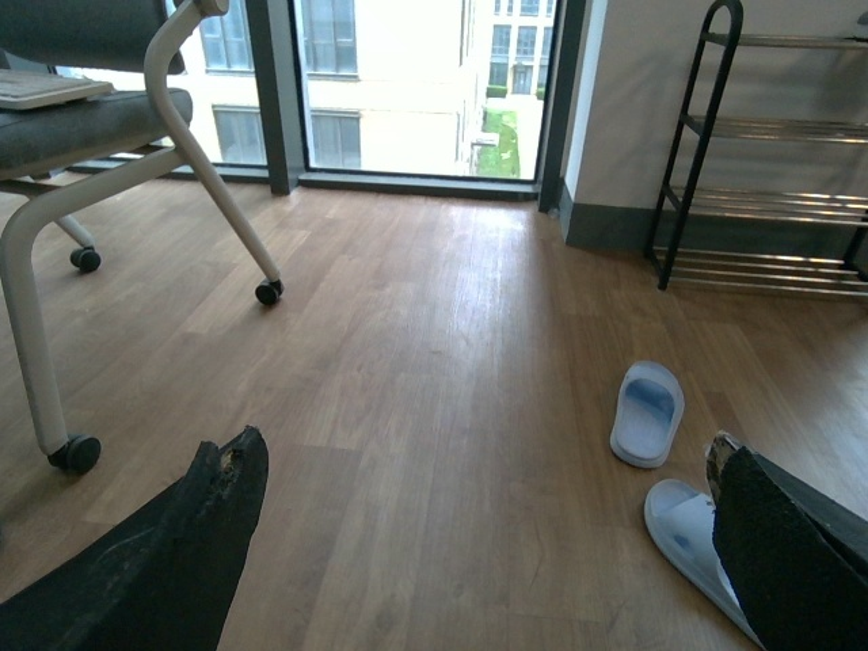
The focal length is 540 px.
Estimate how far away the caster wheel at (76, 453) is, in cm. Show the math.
Actual size: about 4.8 cm
Edges: (61, 448), (97, 460)
Apparent size = sqrt((97 - 61)^2 + (460 - 448)^2) = 38 px
Depth = focal length * actual size / apparent size = 540 * 4.8 / 38 = 68.2 cm
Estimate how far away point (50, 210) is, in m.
0.67
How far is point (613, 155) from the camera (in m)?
1.24
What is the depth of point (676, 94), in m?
1.16
